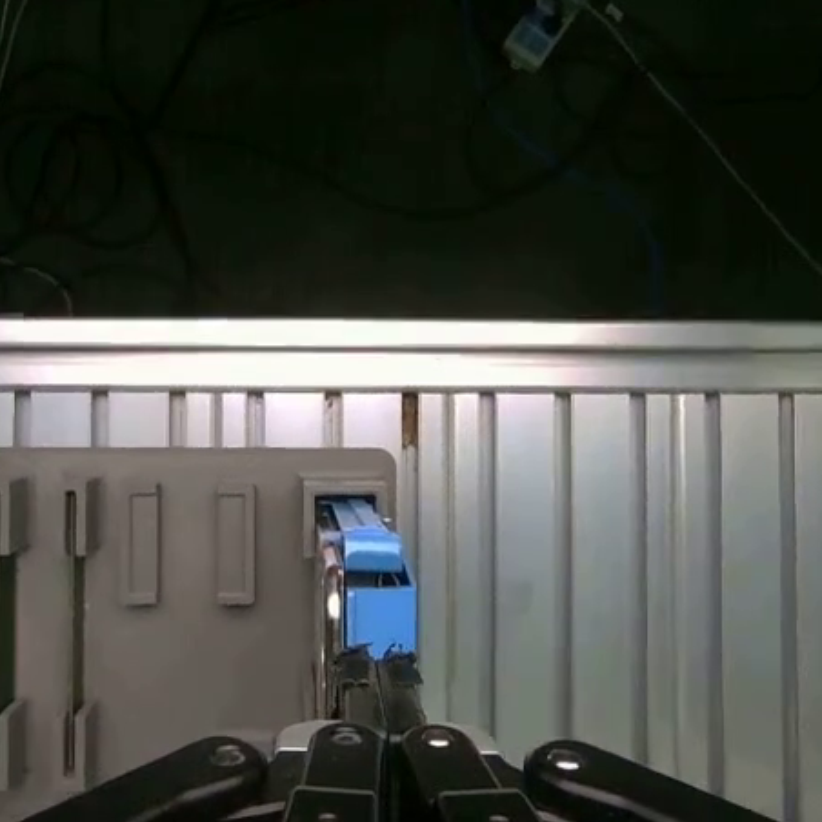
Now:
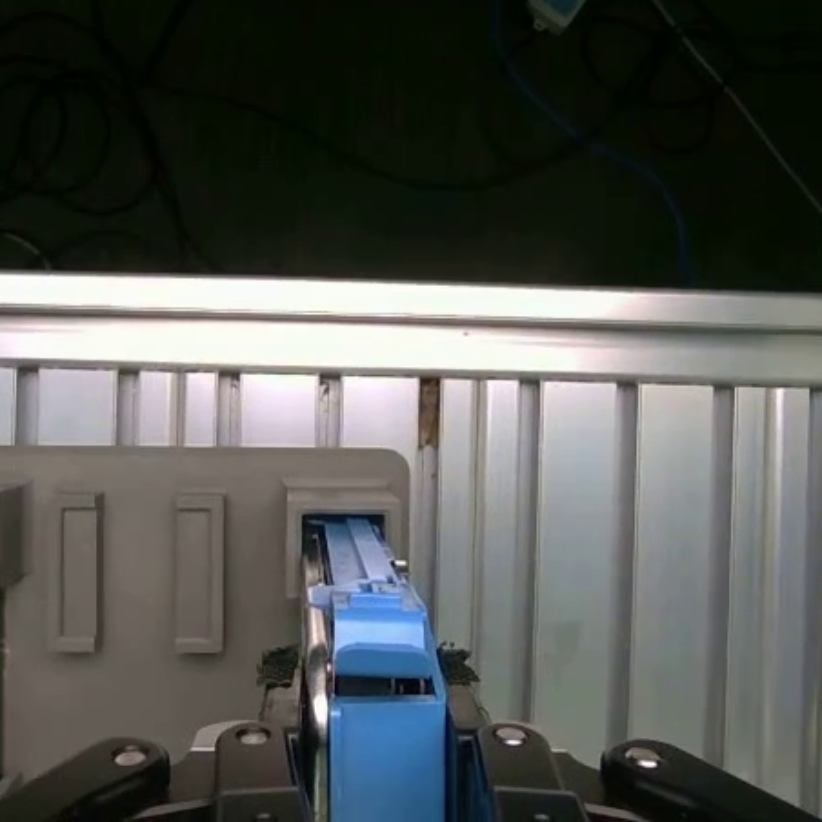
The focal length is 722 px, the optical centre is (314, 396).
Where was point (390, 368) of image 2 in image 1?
[380, 386]
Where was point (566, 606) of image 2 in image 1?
[520, 567]
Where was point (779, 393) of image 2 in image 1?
[681, 398]
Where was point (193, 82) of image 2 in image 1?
[198, 125]
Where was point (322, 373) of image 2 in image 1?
[327, 391]
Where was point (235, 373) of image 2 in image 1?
[259, 393]
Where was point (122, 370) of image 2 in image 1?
[172, 392]
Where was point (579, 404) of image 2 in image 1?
[525, 411]
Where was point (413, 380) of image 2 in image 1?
[397, 395]
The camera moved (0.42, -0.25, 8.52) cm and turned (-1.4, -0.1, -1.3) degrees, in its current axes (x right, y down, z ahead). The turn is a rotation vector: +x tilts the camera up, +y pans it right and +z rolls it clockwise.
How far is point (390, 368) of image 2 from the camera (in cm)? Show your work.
Same point in image 1: (380, 386)
Lens distortion: small
Corrected for the turn = (380, 386) rotated by (1.4, 0.1, 1.3) degrees = (382, 370)
Parallax in x = 382 - 390 = -8 px, too small to triangulate
Depth by eye ~ 28.7 cm
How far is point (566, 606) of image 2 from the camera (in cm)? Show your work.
Same point in image 1: (520, 567)
Lens distortion: small
Corrected for the turn = (520, 567) rotated by (1.4, 0.1, 1.3) degrees = (517, 553)
Parallax in y = 553 - 606 = -53 px
Pixels from centre = 553 - 396 = 157 px
Depth = (focal length * move down - pixels from centre * move ahead) / parallax = (722 * (-0.25) - 157 * 8.52) / (-53) = (-180.5 - 1337.64) / (-53) = -1518.14 / (-53) = 28.6 cm
